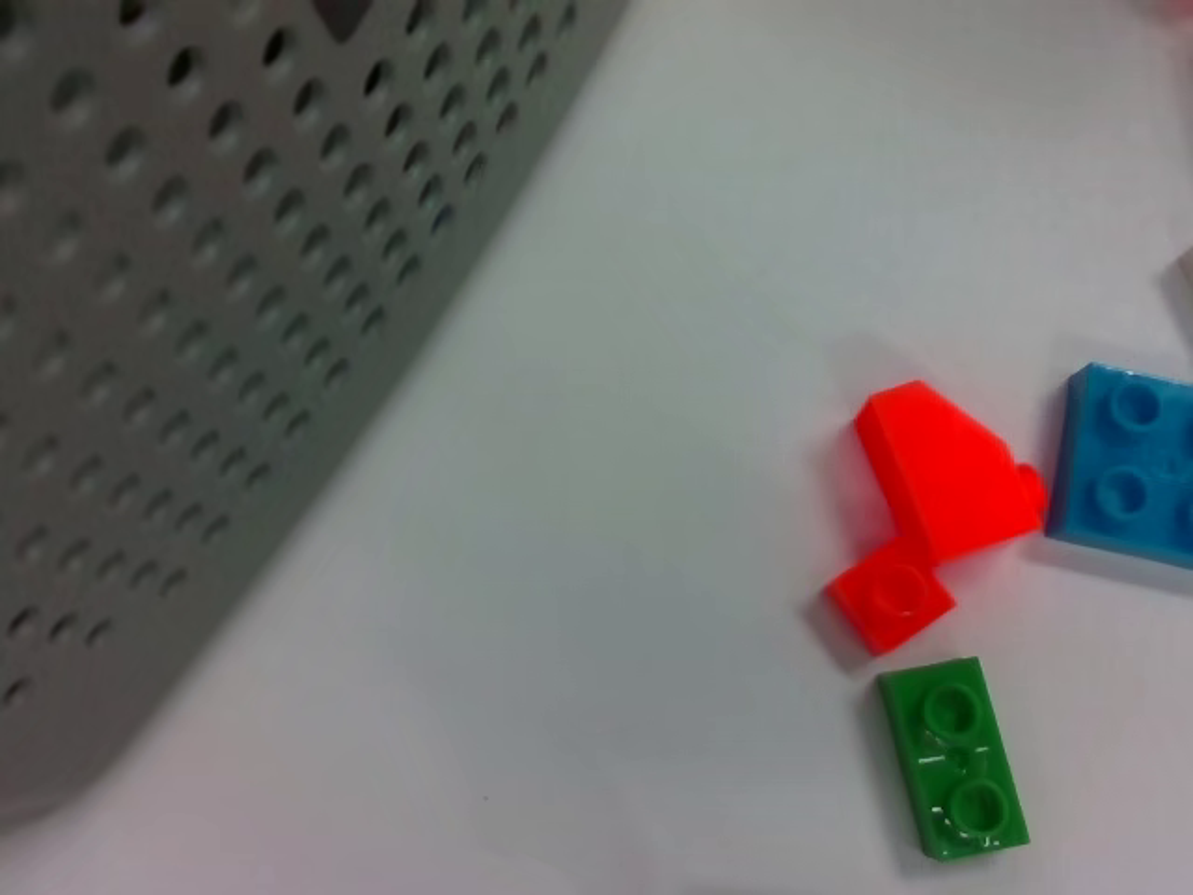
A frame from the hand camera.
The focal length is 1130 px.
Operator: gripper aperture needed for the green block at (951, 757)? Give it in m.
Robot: The green block at (951, 757): about 0.017m.
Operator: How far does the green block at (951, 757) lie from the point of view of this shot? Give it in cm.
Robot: Roughly 19.1cm from the viewpoint.
